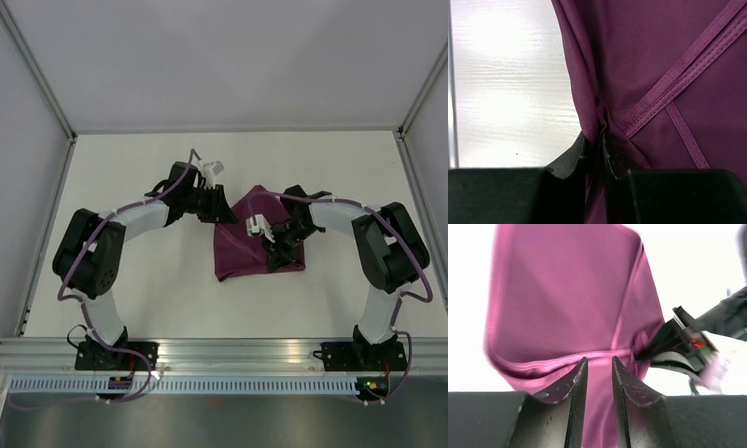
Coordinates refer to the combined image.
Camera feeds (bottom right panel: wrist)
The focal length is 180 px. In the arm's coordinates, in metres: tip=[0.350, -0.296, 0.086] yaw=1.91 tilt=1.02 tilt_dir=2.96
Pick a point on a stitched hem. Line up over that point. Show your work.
Stitched hem: pixel (555, 361)
Where the gripper would land: (556, 351)
Error right in the image ≈ 0.000 m
Error up in the image ≈ -0.013 m
Image right, in the arm's axes = (cos(yaw), sin(yaw)) = (cos(1.91), sin(1.91)) = (-0.333, 0.943)
Image up, in the arm's axes = (-sin(yaw), cos(yaw)) = (-0.943, -0.333)
Move = error right × image right + error up × image up = 0.000 × (-0.333, 0.943) + (-0.013) × (-0.943, -0.333) = (0.012, 0.004) m
Target = tip + move = (0.350, -0.296) + (0.012, 0.004) = (0.362, -0.292) m
Length of the move = √(0.012² + 0.004²) = 0.013 m
Lined up before moving (within 0.02 m)? 0.013 < 0.02, so yes
